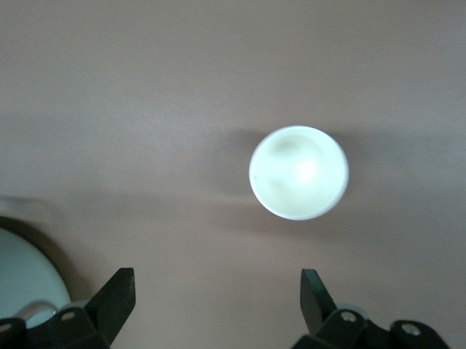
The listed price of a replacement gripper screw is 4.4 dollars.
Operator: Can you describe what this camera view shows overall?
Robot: The view shows a plain greyish surface with a small round white object right of the centre. Part of a larger, pale rounded object is cut off at the lower left edge. Black gripper parts with screws reach in from the bottom corners.
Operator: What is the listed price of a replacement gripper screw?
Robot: 4.4 dollars
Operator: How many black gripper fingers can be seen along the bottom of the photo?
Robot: Two
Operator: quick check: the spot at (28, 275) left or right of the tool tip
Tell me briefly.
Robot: Left, that's it.
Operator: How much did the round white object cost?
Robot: The photo can't show that.
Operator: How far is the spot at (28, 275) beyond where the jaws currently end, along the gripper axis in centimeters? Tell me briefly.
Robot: Still 13.2 centimeters.
